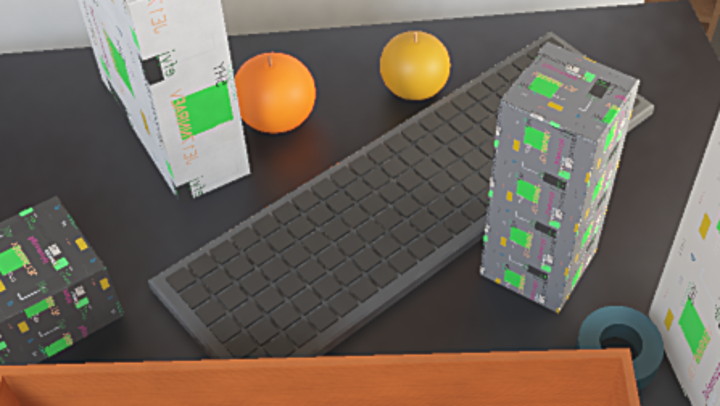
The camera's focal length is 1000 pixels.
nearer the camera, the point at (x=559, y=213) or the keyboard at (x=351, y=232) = The point at (x=559, y=213).
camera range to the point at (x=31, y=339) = 0.72 meters.
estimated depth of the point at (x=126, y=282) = 0.78 meters.
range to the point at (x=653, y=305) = 0.73 meters.
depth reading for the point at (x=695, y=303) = 0.66 meters.
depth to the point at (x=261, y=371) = 0.65 meters.
